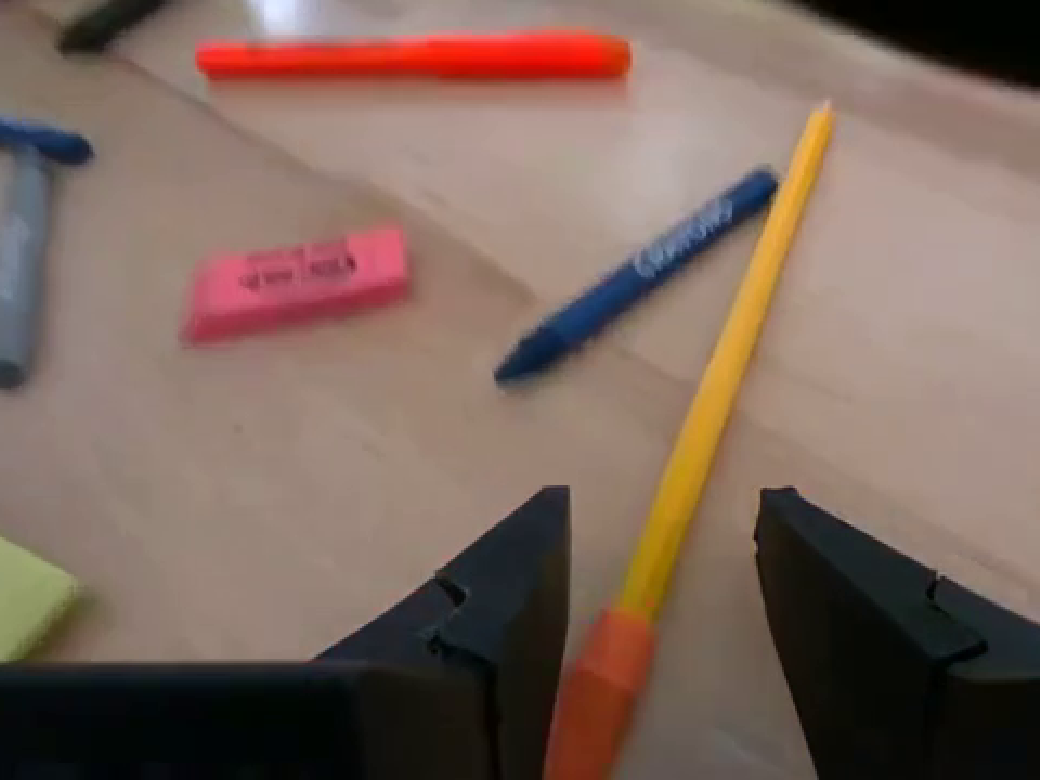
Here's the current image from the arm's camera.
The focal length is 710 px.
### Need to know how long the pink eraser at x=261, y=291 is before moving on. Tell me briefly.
Somewhere around 2 inches.

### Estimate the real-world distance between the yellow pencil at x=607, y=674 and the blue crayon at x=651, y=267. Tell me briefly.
Around 3 inches, point to point.

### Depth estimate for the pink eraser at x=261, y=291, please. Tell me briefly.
Estimated at 6 inches.

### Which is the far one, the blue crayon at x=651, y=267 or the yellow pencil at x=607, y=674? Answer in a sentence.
I'd go with the blue crayon.

